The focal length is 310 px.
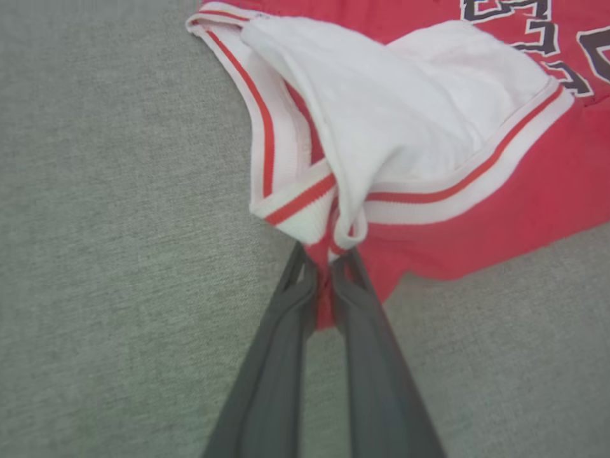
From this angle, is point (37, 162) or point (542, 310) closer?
point (542, 310)

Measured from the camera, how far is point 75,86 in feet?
0.562

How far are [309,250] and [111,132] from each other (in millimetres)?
130

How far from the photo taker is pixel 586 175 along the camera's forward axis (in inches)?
5.56

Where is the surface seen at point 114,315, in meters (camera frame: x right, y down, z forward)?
(-0.076, 0.035, 0.135)

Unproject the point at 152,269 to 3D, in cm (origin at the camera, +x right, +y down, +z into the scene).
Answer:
(-6.4, 1.7, 13.9)

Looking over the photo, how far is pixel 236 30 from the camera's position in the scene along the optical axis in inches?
6.73

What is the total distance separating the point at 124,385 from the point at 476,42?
22.0cm

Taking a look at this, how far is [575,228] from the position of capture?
0.140m

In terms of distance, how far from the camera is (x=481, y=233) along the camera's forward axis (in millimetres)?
129

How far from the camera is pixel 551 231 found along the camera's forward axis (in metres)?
0.138

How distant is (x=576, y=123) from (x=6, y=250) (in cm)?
27.9

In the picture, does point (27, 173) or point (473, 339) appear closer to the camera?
point (473, 339)

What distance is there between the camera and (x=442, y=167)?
10.5 cm

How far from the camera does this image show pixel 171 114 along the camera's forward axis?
0.163 meters

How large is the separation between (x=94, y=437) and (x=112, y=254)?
0.229 ft

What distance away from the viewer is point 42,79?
175 mm

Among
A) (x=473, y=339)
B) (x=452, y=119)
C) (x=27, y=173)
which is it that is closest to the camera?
(x=452, y=119)

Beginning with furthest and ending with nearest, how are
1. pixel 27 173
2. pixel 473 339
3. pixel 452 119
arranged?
1. pixel 27 173
2. pixel 473 339
3. pixel 452 119

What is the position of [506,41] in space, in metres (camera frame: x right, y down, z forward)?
(0.123, -0.116, 0.172)

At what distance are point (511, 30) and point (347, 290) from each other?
0.684 feet

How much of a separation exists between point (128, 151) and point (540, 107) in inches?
7.58

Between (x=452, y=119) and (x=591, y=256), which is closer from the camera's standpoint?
(x=452, y=119)
